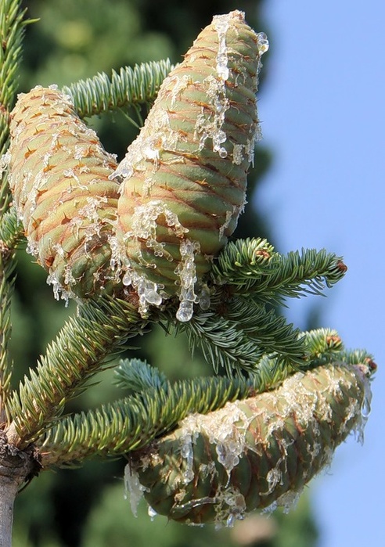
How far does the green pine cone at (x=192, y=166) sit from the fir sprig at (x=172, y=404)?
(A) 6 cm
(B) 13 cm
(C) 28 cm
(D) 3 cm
B

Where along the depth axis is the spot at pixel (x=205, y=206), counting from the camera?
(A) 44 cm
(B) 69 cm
A

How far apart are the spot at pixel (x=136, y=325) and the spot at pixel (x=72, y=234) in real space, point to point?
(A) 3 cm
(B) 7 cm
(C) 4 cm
C

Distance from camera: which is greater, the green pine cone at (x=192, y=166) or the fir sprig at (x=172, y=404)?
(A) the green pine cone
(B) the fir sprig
B

